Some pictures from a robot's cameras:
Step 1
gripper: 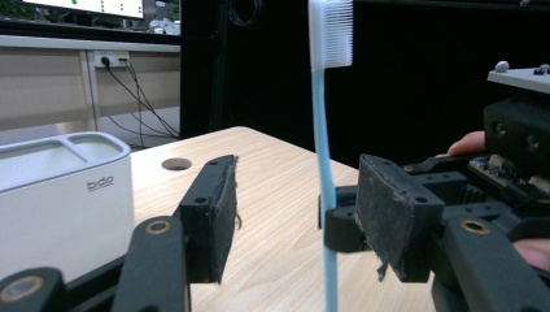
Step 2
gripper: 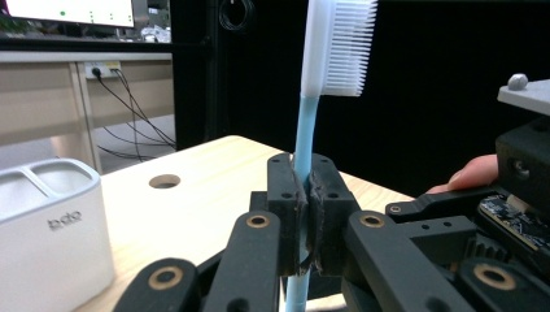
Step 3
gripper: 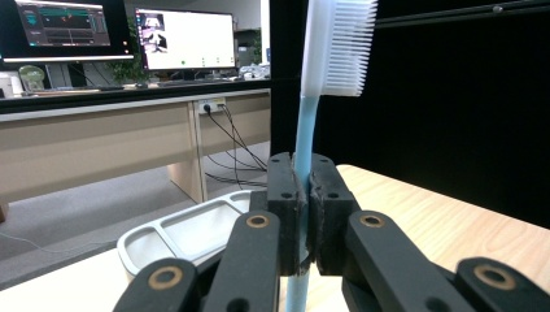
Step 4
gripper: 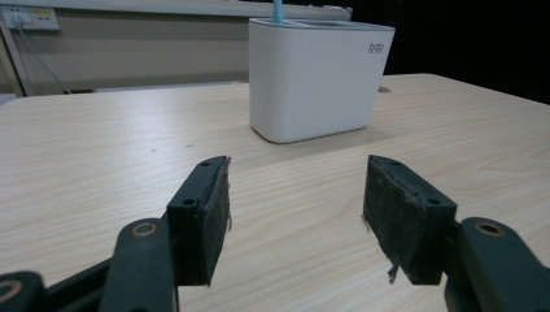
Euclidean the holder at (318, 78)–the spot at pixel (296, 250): 167 millimeters
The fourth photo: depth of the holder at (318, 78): 269 millimeters
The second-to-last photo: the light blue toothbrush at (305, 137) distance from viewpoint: 92 millimeters
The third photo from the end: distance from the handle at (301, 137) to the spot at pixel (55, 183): 262 millimeters
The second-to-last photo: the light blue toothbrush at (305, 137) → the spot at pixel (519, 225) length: 526 millimeters
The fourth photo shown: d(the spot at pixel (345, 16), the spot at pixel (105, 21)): 1277 millimeters
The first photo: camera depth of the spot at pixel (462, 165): 182 millimeters
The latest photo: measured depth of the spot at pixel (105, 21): 1269 millimeters
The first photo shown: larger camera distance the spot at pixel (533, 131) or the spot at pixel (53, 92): the spot at pixel (53, 92)
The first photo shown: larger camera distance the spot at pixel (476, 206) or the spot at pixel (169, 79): the spot at pixel (169, 79)
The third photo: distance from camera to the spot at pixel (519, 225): 441 millimeters
